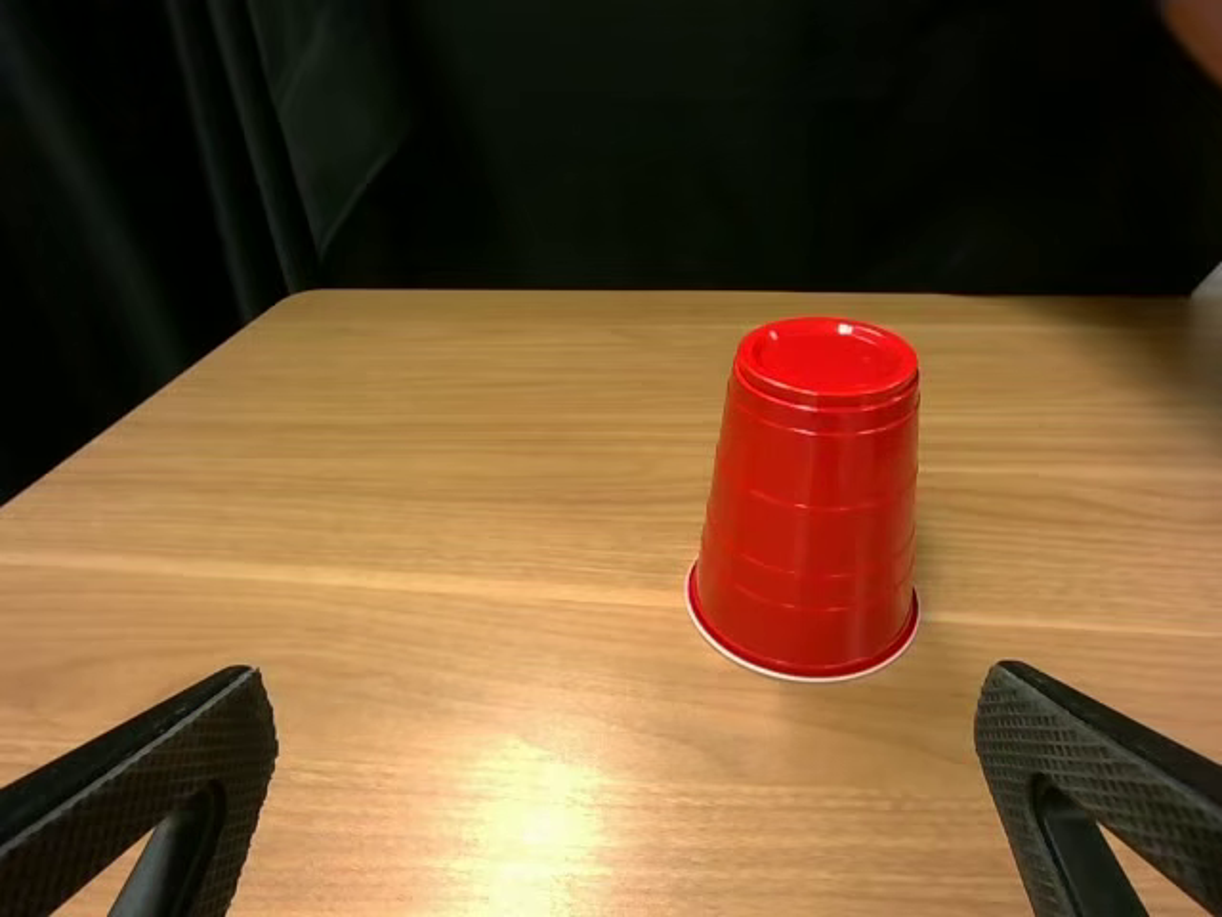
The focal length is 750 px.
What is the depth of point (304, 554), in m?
0.355
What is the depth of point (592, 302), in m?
0.599
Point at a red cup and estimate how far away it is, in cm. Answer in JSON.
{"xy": [799, 583], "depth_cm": 25.7}
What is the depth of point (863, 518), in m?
0.246
